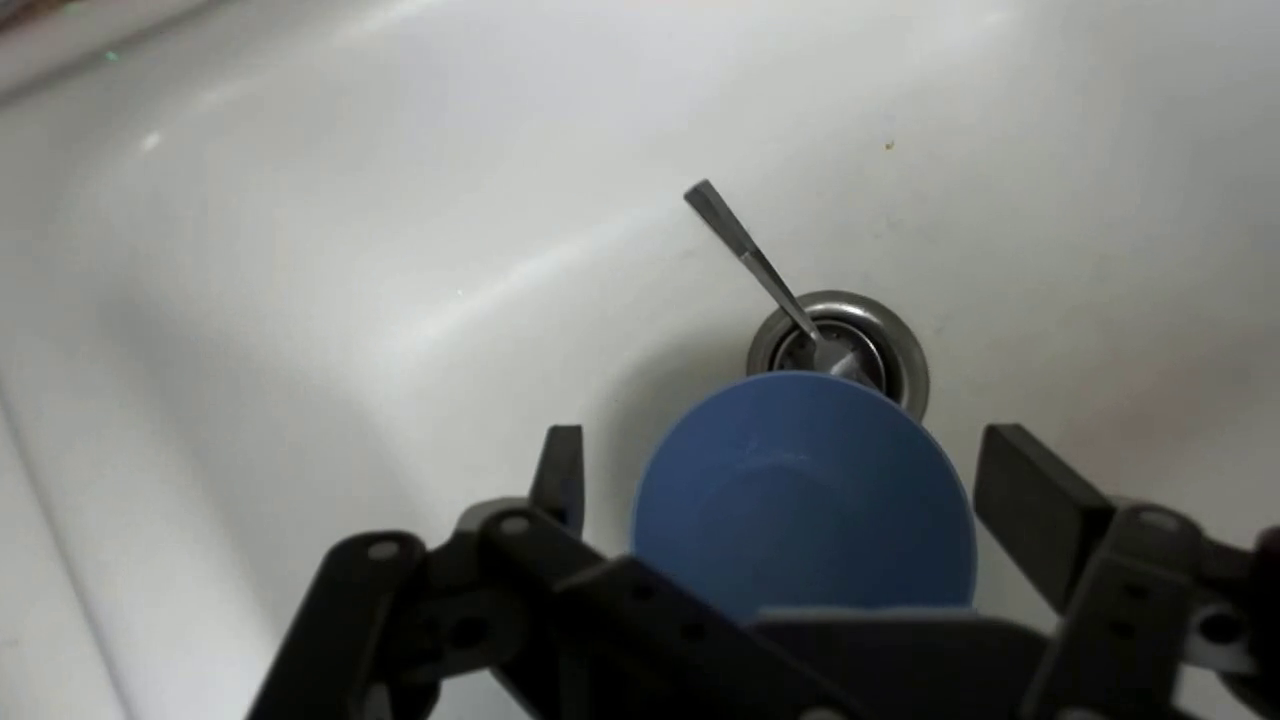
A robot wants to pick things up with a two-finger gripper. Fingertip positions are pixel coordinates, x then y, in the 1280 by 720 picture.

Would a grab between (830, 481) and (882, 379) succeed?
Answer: Yes

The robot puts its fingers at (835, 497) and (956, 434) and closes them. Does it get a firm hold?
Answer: Yes

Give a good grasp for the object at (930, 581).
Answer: [[771, 466], [775, 344]]

